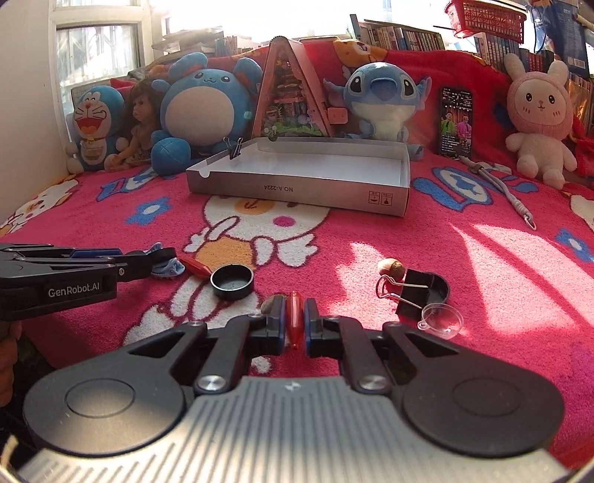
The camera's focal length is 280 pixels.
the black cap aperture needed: 3.3cm
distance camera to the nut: 20.1cm
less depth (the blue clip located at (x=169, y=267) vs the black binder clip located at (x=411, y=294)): the black binder clip
